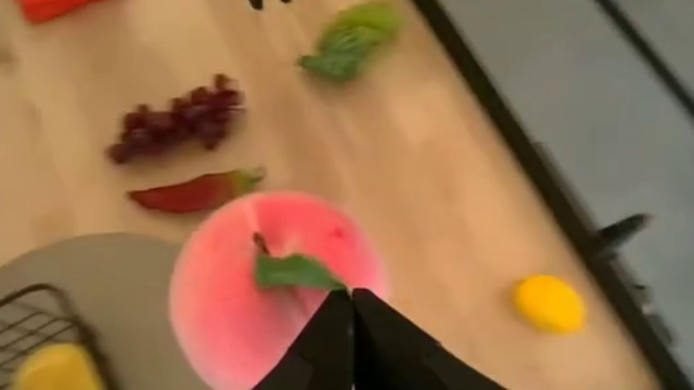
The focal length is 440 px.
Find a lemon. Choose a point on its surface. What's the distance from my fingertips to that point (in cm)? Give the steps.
Where the fingertips would meet: at (341, 309), depth: about 10.9 cm
Lemon: at (549, 303), depth: about 42.3 cm
Ahead = object depth - fingertip depth = 42.3 - 10.9 = 31.4 cm
Right of the fingertips: about 23.2 cm
Down from the fingertips: about 4.8 cm
Distance = sqrt(ahead^2 + right^2 + down^2) = sqrt(31.4^2 + 23.2^2 + 4.8^2) = 39.3 cm
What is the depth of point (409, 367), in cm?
6.5
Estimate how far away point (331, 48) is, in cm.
48.8
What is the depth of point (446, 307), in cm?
46.0
